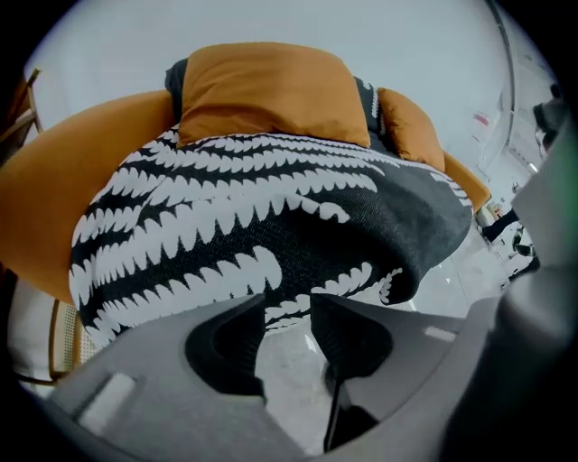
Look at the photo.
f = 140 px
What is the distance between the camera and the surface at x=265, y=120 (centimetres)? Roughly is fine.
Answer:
25
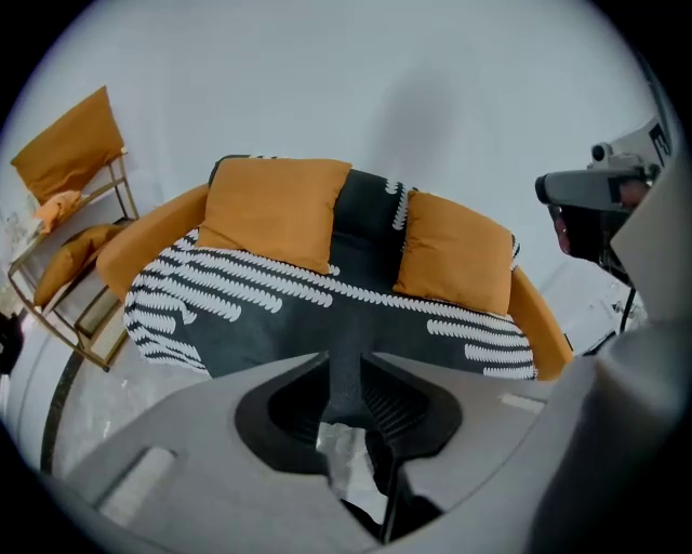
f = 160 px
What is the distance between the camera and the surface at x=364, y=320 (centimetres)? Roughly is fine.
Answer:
43
